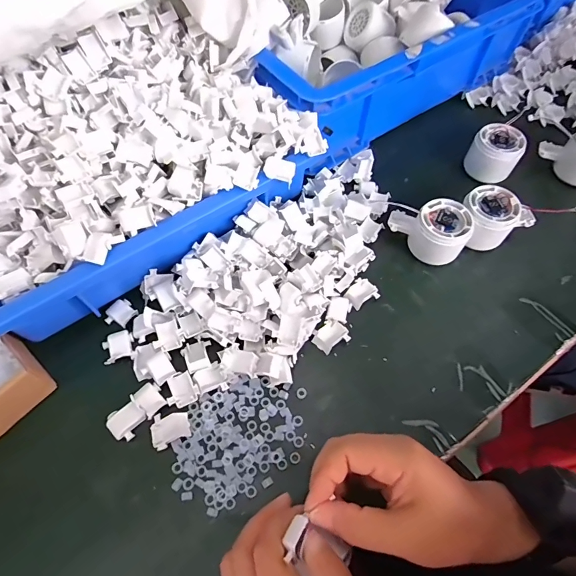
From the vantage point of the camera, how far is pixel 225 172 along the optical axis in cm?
37.3

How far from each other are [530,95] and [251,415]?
630mm

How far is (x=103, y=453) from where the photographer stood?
1.118 feet

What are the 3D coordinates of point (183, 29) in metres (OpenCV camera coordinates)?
(-0.112, -0.280, 0.408)

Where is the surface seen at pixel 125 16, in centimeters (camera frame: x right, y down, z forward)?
(-16.5, -27.7, 38.3)

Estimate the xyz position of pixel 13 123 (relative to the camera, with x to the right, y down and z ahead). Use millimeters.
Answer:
(-257, -154, 353)

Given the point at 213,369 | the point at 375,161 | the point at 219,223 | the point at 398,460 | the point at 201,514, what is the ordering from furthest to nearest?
the point at 375,161 > the point at 219,223 > the point at 213,369 > the point at 201,514 > the point at 398,460

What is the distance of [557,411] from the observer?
90.3 centimetres

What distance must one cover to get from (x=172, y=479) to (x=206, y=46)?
422mm

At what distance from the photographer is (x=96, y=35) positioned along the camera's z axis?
1.196 ft

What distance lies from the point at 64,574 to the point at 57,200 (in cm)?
31.1

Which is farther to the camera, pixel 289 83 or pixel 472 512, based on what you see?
pixel 289 83

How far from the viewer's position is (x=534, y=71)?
1.986 feet

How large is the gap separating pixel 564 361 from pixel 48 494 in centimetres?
71.2

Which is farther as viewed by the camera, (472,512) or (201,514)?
(201,514)

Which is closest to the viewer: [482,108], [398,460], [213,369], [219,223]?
[398,460]

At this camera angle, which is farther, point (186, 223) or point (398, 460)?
point (186, 223)

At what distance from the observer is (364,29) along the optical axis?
0.518m

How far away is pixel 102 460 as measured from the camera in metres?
0.338

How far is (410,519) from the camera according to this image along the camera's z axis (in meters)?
0.250

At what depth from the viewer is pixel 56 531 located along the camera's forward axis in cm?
31.7

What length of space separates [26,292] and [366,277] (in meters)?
0.329

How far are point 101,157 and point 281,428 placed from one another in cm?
30.5
